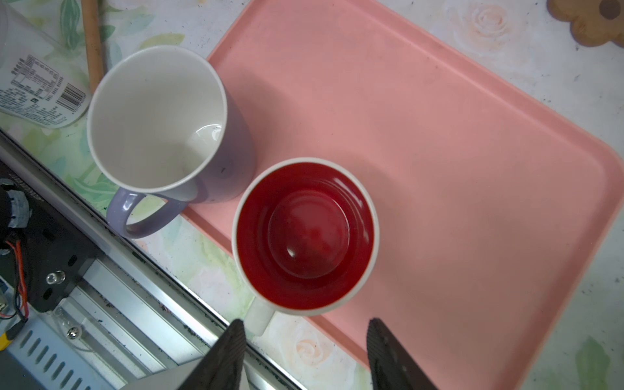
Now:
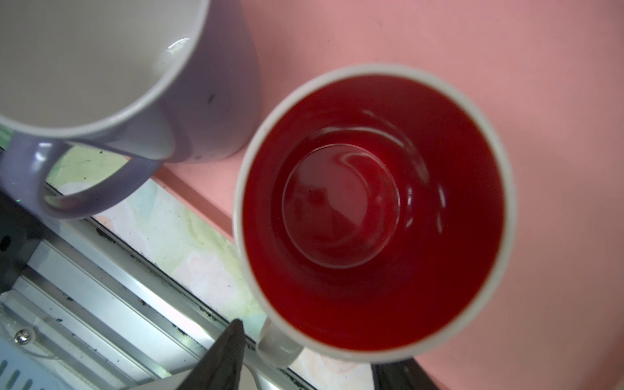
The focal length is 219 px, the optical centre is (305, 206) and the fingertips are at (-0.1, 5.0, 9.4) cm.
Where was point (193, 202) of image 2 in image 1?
[207, 230]
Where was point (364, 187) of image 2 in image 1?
[326, 219]
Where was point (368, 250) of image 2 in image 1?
[328, 265]
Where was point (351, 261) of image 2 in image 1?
[316, 273]
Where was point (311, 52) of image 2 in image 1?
[289, 130]
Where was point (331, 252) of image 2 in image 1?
[303, 265]
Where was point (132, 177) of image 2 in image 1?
[168, 213]
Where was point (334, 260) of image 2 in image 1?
[304, 272]
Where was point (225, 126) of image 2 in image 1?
[230, 181]
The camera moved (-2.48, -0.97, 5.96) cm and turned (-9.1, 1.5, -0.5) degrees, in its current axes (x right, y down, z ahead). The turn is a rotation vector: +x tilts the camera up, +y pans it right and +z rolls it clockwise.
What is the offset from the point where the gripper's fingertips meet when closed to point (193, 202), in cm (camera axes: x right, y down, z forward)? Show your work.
Same point in image 1: (207, 230)
Lens distortion: small
Corrected for the turn = (207, 230) rotated by (9.1, -1.5, 0.5) degrees = (200, 194)
Disparity in y = 194 − 202 = -8 px, too small to triangulate
Estimated depth ≈ 14.0 cm
Right of the camera = (x − centre x) × depth / focal length = (193 − 305) × 14.0 / 219 = -7.2 cm
Down from the camera = (y − centre y) × depth / focal length = (202 − 206) × 14.0 / 219 = -0.3 cm
From the fingertips = (right, down, depth) − fingertips = (-7.2, -0.3, 14.0) − (-0.1, 5.0, 9.4) = (-7.1, -5.3, 4.6) cm
Would the fingertips close on that exact spot? no
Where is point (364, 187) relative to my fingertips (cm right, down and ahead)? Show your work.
Same point in image 1: (326, 219)
Lens distortion: small
Corrected for the turn = (326, 219) rotated by (9.1, -1.5, 0.5) degrees = (320, 184)
Disparity in x = 320 − 364 = -44 px
Pixels from centre = 320 − 305 = 15 px
Depth = (focal length × move right − pixels from centre × move ahead) / disparity = (219 × (-2.48) − 15 × 5.96) / (-44) = (-543.12 − 89.4) / (-44) = -632.52 / (-44) = 14.4 cm
Right of the camera = (x − centre x) × depth / focal length = (364 − 305) × 14.4 / 219 = 3.9 cm
Down from the camera = (y − centre y) × depth / focal length = (187 − 206) × 14.4 / 219 = -1.2 cm
From the fingertips = (right, down, depth) − fingertips = (3.9, -1.2, 14.4) − (-0.1, 5.0, 9.4) = (4.0, -6.2, 5.0) cm
Would the fingertips close on that exact spot? no
